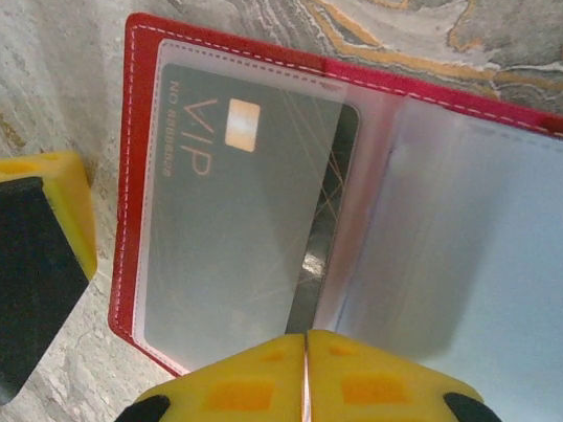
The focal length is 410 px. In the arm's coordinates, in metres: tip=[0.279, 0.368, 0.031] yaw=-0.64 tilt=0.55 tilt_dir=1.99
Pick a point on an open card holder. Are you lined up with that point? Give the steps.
Open card holder: pixel (279, 54)
Where the gripper would land: (329, 327)
Error right in the picture: about -0.011 m
Error up in the picture: about 0.067 m
Picture right, in the arm's axes = (cos(yaw), sin(yaw)) = (cos(-0.64), sin(-0.64)) = (0.802, -0.597)
Picture up, in the arm's axes = (-sin(yaw), cos(yaw)) = (0.597, 0.802)
Move = error right * picture right + error up * picture up = -0.011 * (0.802, -0.597) + 0.067 * (0.597, 0.802) = (0.031, 0.060) m
New position = tip + move = (0.279, 0.368) + (0.031, 0.060) = (0.310, 0.428) m
Length of the move = sqrt(0.031^2 + 0.060^2) = 0.068 m
Lined up (within 0.02 m)? 0.068 >= 0.02, so no
